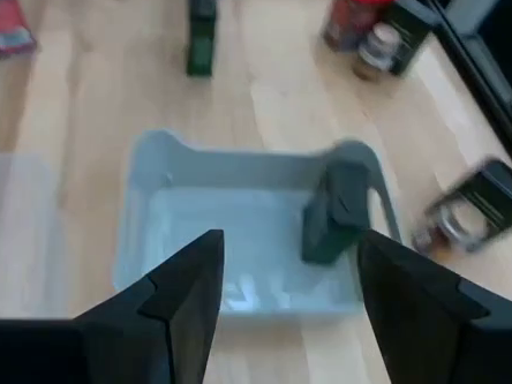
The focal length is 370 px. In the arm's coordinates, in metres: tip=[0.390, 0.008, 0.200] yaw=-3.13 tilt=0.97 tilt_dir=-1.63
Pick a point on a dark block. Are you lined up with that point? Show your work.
Dark block: pixel (381, 47)
Going straight down, the gripper lands at: (240, 360)
Error right in the image ≈ 0.153 m
Error up in the image ≈ 0.327 m
Image right, in the arm's axes = (cos(yaw), sin(yaw)) = (cos(-3.13), sin(-3.13)) = (-1.000, -0.012)
Image up, in the arm's axes = (-sin(yaw), cos(yaw)) = (0.012, -1.000)
Move = error right × image right + error up × image up = 0.153 × (-1.000, -0.012) + 0.327 × (0.012, -1.000) = (-0.149, -0.329) m
Goal = tip + move = (0.390, 0.008) + (-0.149, -0.329) = (0.241, -0.321) m
Distance to move = √((-0.149)² + (-0.329)²) = 0.361 m
Lined up (within 0.02 m)? 0.361 ≥ 0.02, so no
